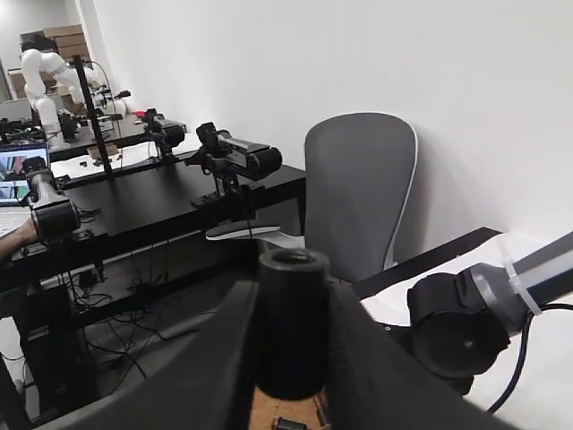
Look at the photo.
Prompt: camera to the spot at pixel [340, 279] distance pls
Response: 1.40 m

Prompt: The upright black cylindrical sleeve at [293, 337] and the spot at pixel [138, 58]: which of them is farther from the lens?
Response: the spot at pixel [138, 58]

Prompt: How far from the upright black cylindrical sleeve at [293, 337] is the spot at pixel [196, 312]?
Response: 2.23 m

